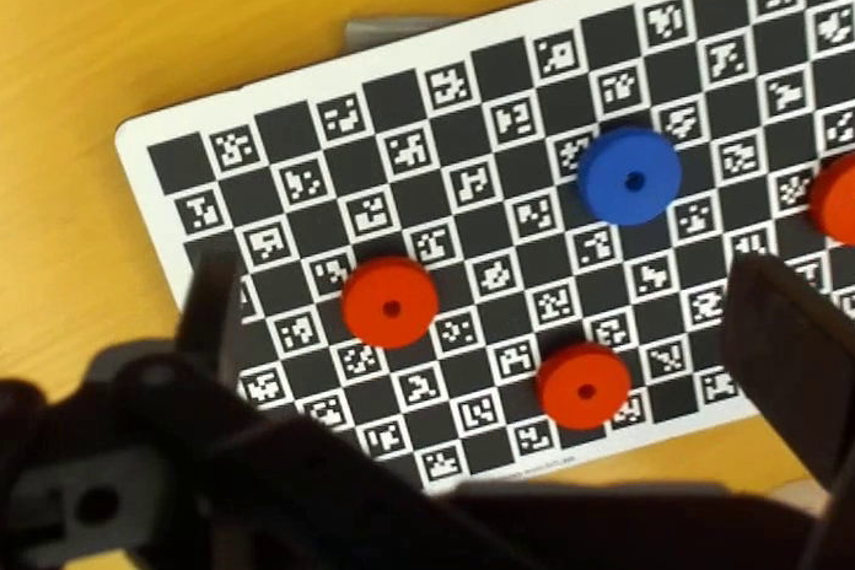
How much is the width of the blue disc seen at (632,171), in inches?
Around 1.5 in, I'd say.
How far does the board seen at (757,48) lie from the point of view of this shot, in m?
0.325 m, roughly.
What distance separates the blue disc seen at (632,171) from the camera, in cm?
Maybe 33.3 cm.
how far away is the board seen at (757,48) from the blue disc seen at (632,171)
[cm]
They're about 6.2 cm apart.
